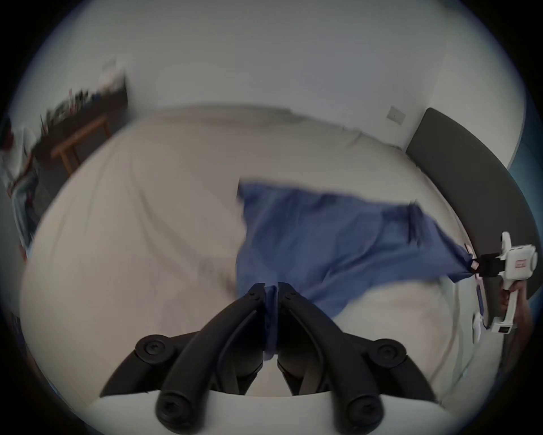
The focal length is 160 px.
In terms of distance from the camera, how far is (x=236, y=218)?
0.277 meters

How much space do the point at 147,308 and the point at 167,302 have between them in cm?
3.3

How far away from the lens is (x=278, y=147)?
0.480 metres

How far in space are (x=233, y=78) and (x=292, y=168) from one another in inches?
31.61

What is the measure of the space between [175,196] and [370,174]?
1.926ft

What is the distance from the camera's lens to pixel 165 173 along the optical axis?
32.7cm

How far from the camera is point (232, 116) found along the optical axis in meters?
0.640

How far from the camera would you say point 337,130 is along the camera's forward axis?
771mm

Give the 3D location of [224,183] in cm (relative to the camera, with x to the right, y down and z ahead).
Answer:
(-10.3, -7.4, 33.2)

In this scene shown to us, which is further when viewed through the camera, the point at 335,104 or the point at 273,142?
the point at 335,104

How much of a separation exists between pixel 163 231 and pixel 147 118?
0.853 m

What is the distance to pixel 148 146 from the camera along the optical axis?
0.406 m

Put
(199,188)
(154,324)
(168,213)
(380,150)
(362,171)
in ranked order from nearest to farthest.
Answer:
(154,324), (168,213), (199,188), (362,171), (380,150)

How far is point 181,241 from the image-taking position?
23.0cm

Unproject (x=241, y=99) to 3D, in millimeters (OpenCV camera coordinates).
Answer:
(-188, -730, 812)

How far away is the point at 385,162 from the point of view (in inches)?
24.06

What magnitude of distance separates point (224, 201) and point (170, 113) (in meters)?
0.782

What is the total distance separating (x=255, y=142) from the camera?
0.477 m

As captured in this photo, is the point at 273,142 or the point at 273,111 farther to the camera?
the point at 273,111

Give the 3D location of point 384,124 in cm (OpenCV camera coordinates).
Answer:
(84.8, -70.6, 88.6)

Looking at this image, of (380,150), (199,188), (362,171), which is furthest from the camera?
(380,150)

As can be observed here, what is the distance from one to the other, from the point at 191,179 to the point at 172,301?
0.257 meters

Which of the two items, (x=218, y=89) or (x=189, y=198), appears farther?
(x=218, y=89)
